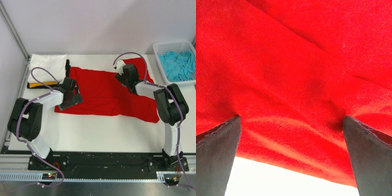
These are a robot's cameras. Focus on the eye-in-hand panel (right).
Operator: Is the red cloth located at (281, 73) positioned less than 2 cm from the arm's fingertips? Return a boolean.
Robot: False
